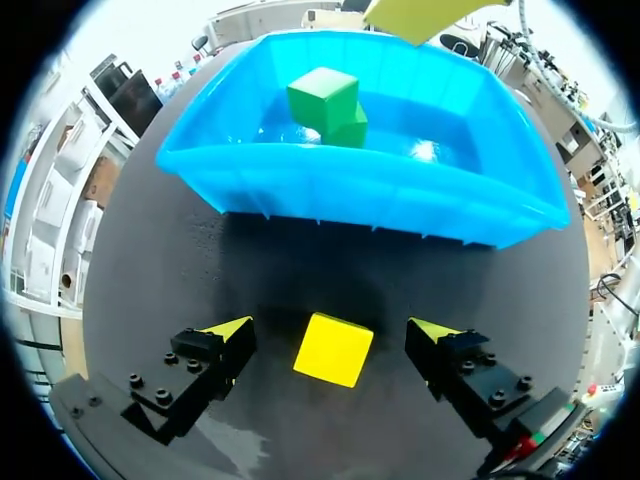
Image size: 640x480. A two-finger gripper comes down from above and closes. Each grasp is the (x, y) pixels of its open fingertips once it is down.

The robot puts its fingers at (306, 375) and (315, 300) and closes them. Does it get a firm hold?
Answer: Yes

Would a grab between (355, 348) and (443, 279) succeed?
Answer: No

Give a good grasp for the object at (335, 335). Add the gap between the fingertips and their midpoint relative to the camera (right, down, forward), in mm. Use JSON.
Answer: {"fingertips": [[289, 328], [376, 355]], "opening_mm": 53, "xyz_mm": [2, 56, 109]}

